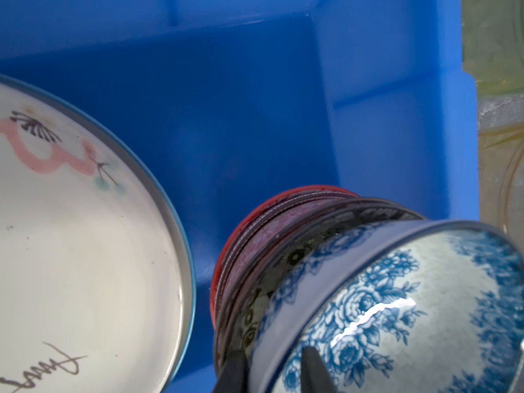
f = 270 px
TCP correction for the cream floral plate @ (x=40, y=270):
0.117 m to the left, then 0.002 m up.
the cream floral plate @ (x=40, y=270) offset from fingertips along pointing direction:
0.051 m.
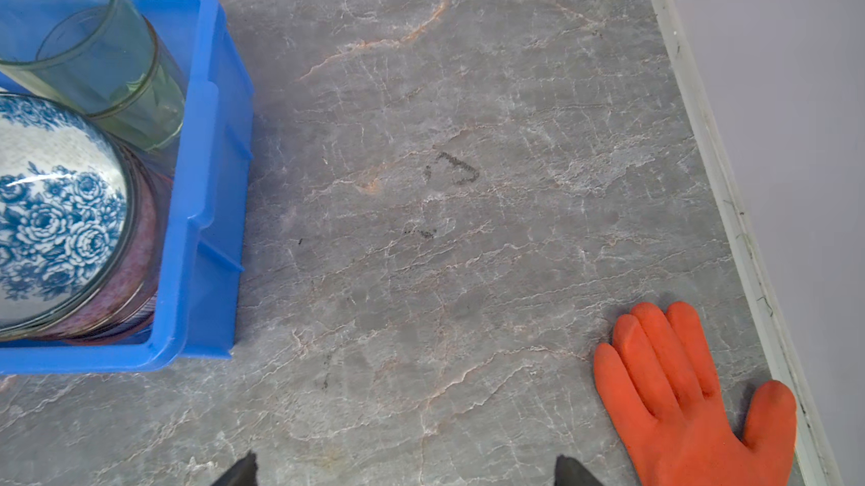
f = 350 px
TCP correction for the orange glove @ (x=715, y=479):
0.213 m to the right, then 0.131 m down.
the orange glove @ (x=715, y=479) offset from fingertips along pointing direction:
0.089 m.
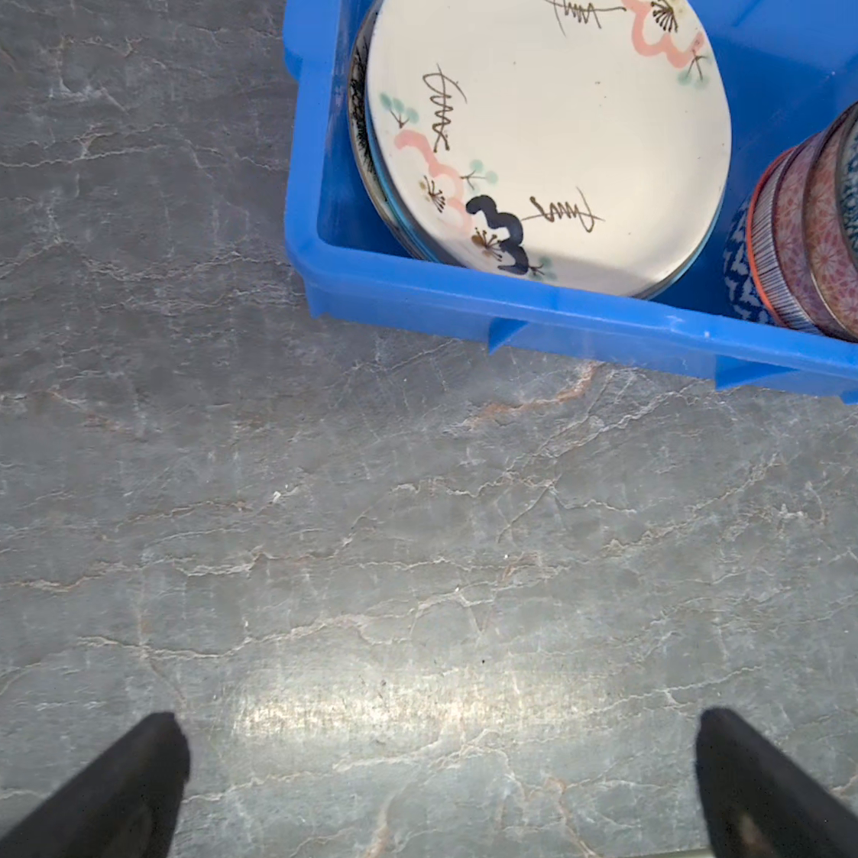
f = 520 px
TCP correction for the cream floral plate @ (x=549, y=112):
0.070 m to the right, then 0.115 m up.
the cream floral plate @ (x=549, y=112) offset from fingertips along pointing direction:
0.269 m.
